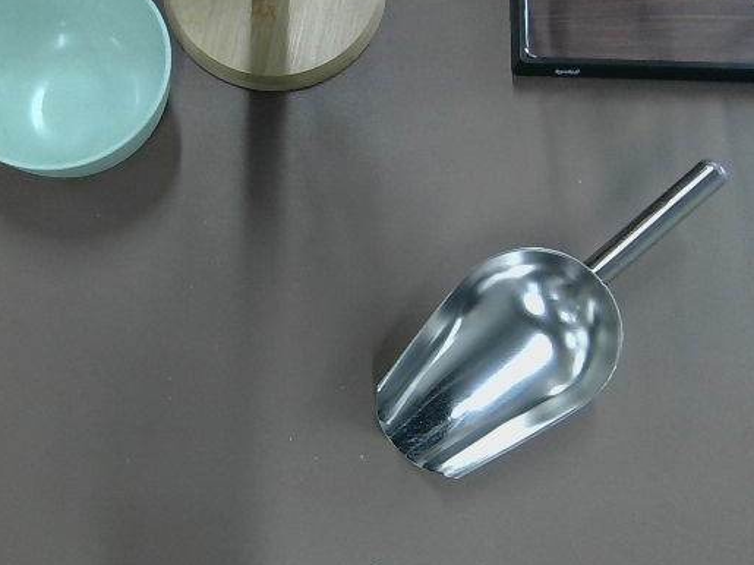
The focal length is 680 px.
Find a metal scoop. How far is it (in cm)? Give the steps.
Location: (520, 347)
Endpoints: (524, 248), (603, 386)
Span in pixels = √((603 - 524)² + (386 - 248)²) = 159 px
Real span ≈ 8.9 cm
Depth = focal length × real span / span in pixels = 680 × 8.9 / 159 = 38.1 cm
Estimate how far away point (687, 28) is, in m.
0.454
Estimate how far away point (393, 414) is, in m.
0.401
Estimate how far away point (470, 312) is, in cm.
39.2
